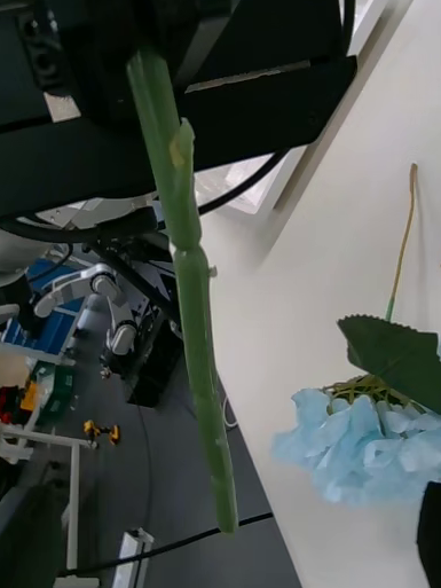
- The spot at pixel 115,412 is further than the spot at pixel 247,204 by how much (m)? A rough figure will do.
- 2.6 m.
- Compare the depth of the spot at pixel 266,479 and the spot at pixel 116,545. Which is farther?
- The spot at pixel 116,545.
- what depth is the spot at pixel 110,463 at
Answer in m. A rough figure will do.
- 3.1 m.
